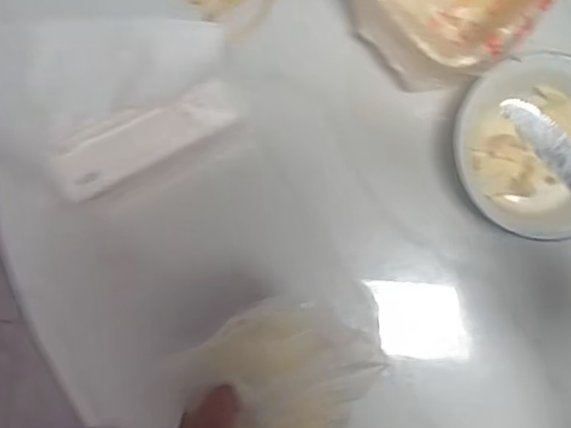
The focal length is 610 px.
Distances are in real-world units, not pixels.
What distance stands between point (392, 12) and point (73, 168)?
30.1cm

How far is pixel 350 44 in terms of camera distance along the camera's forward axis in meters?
0.629

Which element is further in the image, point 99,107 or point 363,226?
point 363,226

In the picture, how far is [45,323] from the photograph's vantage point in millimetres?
609

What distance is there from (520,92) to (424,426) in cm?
35.1

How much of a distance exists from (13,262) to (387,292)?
35.8cm

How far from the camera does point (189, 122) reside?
0.552m

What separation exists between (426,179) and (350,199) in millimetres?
81

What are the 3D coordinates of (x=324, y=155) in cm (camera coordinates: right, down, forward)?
(4.3, -5.8, 62.4)

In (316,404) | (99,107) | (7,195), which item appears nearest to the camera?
(316,404)

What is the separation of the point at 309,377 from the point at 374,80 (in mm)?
364

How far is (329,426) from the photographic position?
1.173 ft

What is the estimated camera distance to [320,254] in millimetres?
617

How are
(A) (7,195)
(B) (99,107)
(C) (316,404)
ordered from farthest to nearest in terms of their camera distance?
(A) (7,195) → (B) (99,107) → (C) (316,404)

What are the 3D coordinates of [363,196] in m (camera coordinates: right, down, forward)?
(0.083, -0.018, 0.619)

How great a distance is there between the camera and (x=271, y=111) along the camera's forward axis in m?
0.628

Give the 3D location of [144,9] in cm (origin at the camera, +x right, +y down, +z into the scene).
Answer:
(-12.9, -19.2, 61.7)

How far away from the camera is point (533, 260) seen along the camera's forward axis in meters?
0.599

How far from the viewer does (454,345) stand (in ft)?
2.000

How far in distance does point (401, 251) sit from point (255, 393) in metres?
0.302

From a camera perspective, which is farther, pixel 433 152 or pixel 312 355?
pixel 433 152

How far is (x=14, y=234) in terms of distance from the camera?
0.607m

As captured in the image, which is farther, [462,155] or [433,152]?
[433,152]
